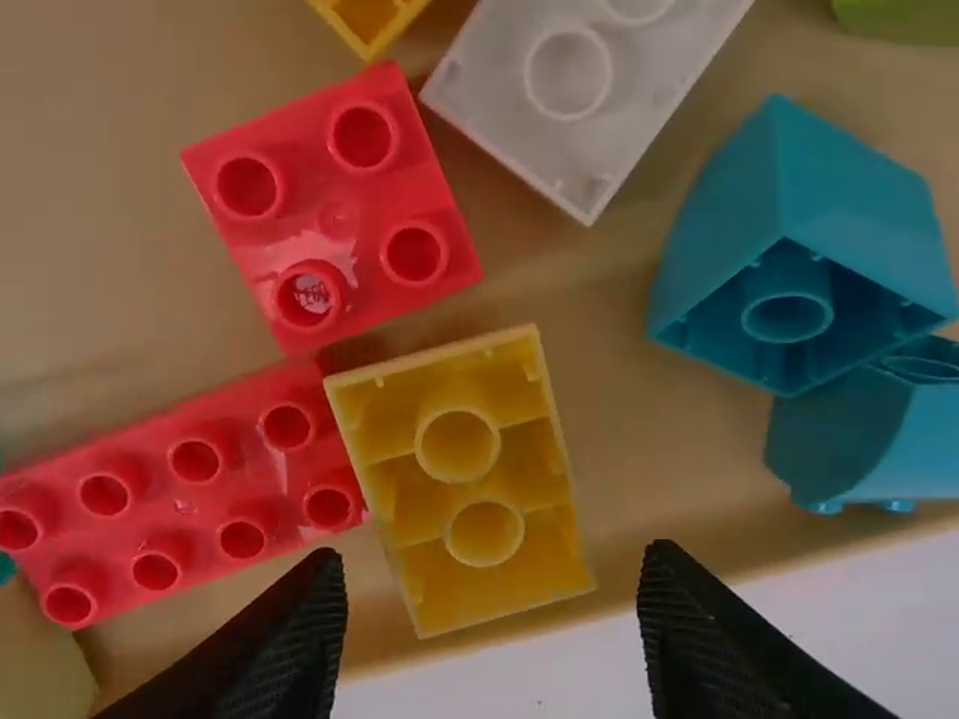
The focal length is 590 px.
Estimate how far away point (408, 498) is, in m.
0.099
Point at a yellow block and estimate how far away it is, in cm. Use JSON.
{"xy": [468, 486], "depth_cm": 9.7}
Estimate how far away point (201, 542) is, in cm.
10.5
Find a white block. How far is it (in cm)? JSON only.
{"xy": [588, 93], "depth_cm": 8.7}
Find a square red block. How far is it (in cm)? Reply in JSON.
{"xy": [333, 210], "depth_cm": 8.2}
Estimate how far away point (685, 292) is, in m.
0.094
